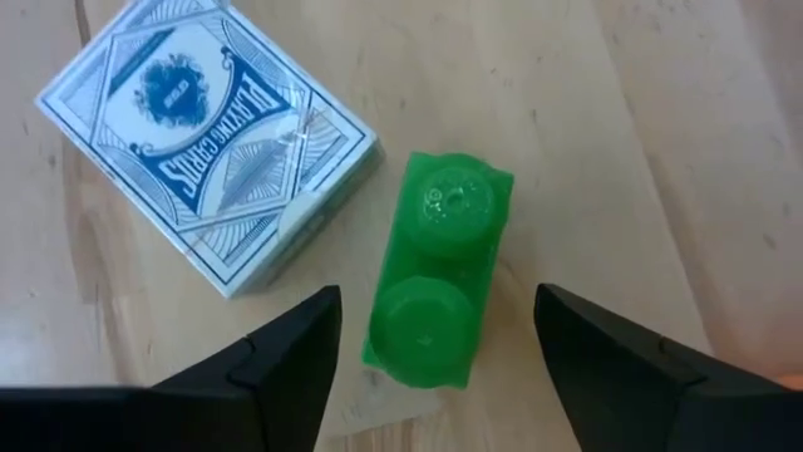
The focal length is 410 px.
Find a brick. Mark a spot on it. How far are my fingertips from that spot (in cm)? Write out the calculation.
Where the fingertips would meet: pixel (443, 301), depth ≈ 11.0 cm
Brick: pixel (438, 288), depth ≈ 9.2 cm
Ahead = object depth − fingertip depth = 9.2 − 11.0 = -1.8 cm
Right of the fingertips ≈ -0.3 cm
Down from the fingertips ≈ -0.6 cm
Straight-line distance = √(ahead² + right² + down²) = √((-1.8)² + (-0.3)² + (-0.6)²) = 1.9 cm
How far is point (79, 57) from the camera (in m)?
0.12
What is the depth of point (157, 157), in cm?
12.1
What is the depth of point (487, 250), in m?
0.10
